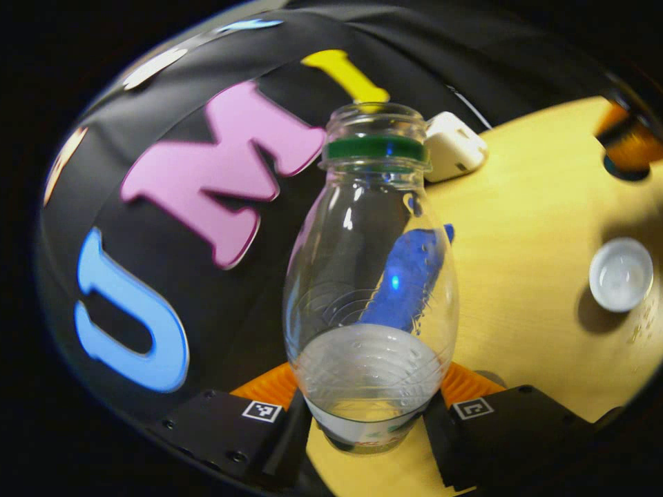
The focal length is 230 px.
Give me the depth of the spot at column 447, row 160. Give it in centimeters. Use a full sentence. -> The z-distance from the camera to the spot at column 447, row 160 is 45.4 centimeters.
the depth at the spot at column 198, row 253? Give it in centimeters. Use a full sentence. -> In camera coordinates, the spot at column 198, row 253 has a depth of 34.7 centimeters.
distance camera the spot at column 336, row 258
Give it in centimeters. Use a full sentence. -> The spot at column 336, row 258 sits 6.8 centimeters from the camera.
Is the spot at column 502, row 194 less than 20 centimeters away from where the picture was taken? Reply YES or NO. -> NO
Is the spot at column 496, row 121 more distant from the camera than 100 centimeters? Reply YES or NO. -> NO
